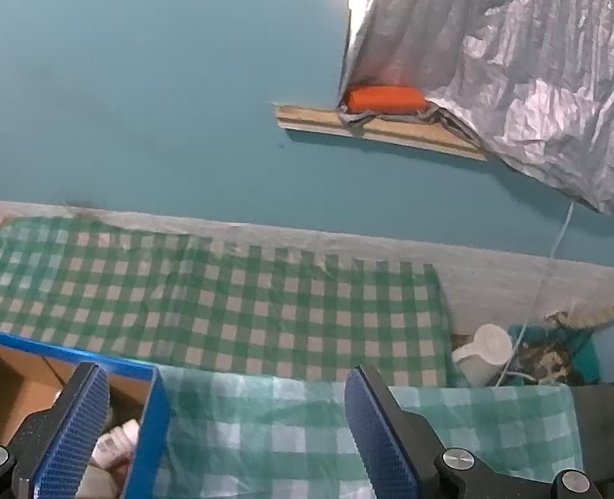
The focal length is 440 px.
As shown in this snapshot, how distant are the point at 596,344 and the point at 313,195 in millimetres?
1098

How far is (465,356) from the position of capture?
41.62 inches

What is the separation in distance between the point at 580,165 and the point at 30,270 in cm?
126.4

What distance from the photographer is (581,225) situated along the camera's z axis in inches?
37.12

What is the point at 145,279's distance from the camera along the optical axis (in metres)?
0.94

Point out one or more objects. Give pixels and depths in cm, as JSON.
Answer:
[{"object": "cardboard box", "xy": [133, 496], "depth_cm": 29.7}]

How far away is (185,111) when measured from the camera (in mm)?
791

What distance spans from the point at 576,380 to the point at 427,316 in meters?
0.77

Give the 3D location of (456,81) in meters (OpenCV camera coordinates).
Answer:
(0.306, -0.326, 0.783)

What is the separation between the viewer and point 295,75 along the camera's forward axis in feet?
2.40

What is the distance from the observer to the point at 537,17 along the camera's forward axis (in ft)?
2.11

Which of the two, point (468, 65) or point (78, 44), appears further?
point (468, 65)

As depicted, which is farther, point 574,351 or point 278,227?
point 574,351

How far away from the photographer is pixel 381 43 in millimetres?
722

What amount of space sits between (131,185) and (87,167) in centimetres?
11.3

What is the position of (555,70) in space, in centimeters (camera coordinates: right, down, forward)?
(49.5, -33.9, 69.5)

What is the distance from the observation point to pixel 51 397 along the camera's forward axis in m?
0.41

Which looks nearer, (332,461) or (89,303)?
(332,461)
